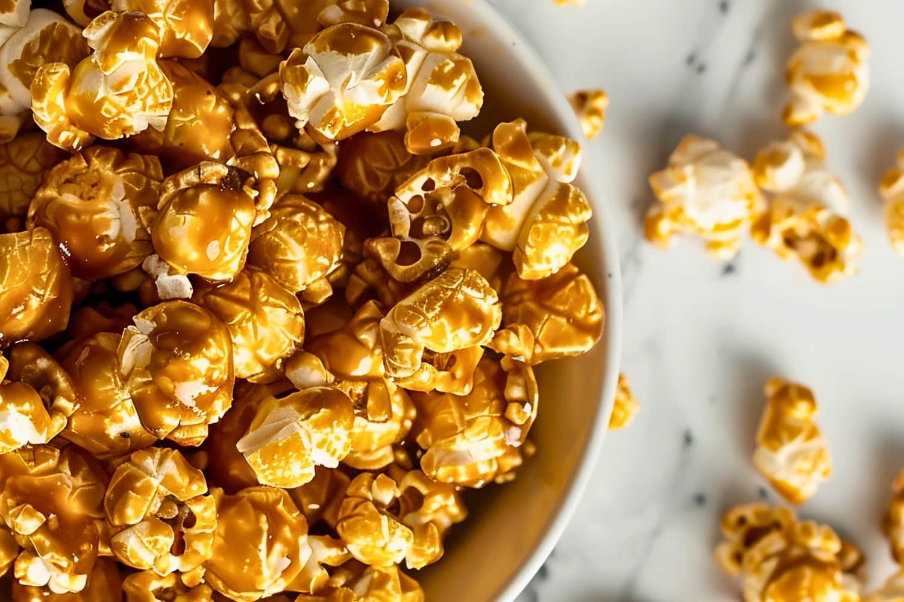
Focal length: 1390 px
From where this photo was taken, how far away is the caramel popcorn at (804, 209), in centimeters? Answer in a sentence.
From where the picture was taken, the caramel popcorn at (804, 209) is about 31.0cm away.
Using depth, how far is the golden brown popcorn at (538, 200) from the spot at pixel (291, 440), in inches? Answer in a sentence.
The segment joining the golden brown popcorn at (538, 200) and the spot at pixel (291, 440) has a length of 2.4in.
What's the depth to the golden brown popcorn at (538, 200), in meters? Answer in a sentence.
In camera coordinates, the golden brown popcorn at (538, 200) has a depth of 0.248m.
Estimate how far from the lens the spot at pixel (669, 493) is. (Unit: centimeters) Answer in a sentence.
The spot at pixel (669, 493) appears at a camera distance of 31.9cm.
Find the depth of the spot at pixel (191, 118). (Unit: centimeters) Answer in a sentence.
The spot at pixel (191, 118) lies at roughly 23.6cm from the camera.
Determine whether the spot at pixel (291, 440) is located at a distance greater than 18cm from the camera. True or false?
True.
